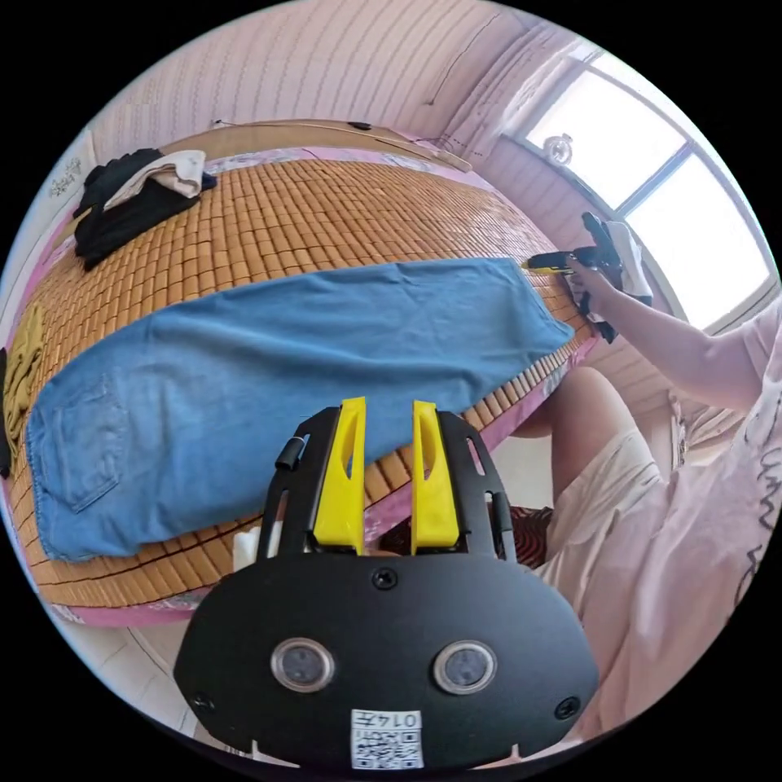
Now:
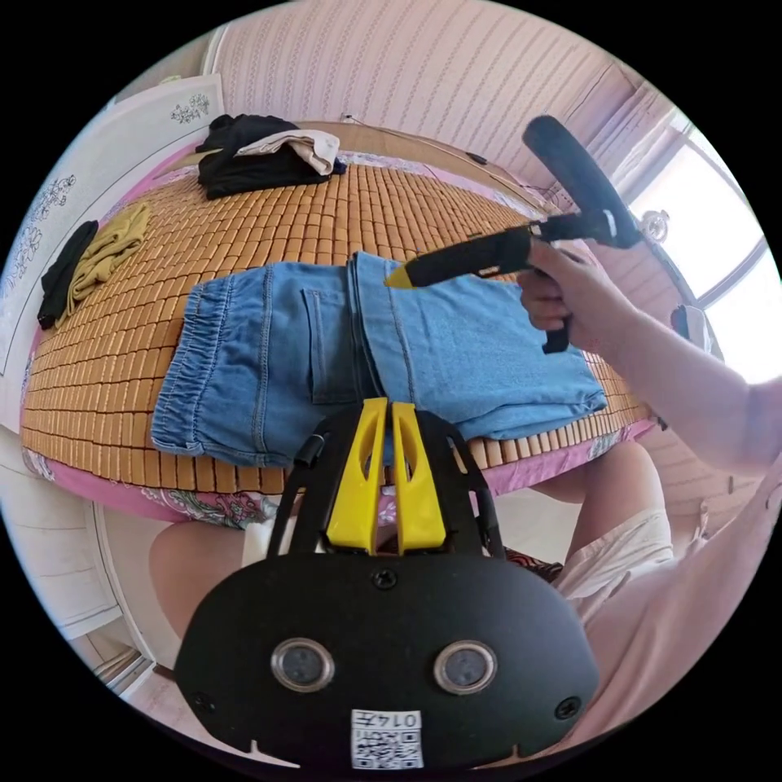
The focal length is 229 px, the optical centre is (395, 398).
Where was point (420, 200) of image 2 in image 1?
[302, 187]
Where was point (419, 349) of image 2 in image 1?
moved
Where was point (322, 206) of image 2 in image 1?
[195, 233]
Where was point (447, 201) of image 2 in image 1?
[331, 179]
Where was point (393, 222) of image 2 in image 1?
[276, 223]
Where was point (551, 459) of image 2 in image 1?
[508, 415]
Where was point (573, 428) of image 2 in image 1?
[522, 379]
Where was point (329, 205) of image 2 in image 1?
[203, 229]
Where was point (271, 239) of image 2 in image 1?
[152, 293]
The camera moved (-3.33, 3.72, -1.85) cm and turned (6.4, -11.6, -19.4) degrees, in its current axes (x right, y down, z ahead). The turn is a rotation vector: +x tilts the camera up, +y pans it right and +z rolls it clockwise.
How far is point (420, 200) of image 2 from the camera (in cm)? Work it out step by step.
In image 1: (302, 187)
Lens distortion: too large to triangulate
Depth ~ 44.9 cm
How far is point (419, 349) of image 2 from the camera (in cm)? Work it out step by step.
In image 1: it moved, so can't triangulate
Depth ~ 26.7 cm
